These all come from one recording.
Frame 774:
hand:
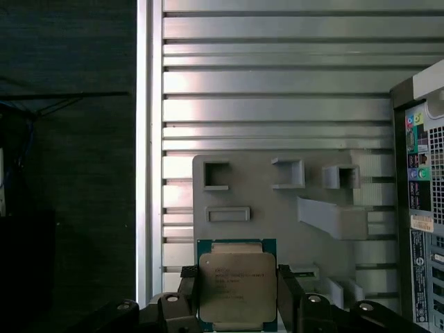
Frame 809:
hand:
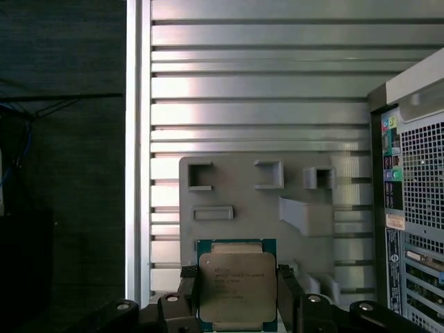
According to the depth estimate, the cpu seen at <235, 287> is 15 centimeters from the camera.
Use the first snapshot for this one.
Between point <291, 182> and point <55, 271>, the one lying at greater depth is point <55, 271>.
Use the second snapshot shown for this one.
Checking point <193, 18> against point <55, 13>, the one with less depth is point <193, 18>.
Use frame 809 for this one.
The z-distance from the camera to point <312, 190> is 39 centimeters.
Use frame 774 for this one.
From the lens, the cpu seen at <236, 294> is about 15 centimeters away.
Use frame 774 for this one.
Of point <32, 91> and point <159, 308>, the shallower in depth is point <159, 308>.
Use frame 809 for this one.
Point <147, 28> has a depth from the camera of 41 centimeters.
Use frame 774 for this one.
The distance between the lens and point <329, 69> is 39 centimeters.
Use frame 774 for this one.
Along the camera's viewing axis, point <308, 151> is 38 centimeters out.
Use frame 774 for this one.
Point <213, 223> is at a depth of 37 centimeters.
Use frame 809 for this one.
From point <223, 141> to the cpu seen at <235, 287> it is 27 centimeters.
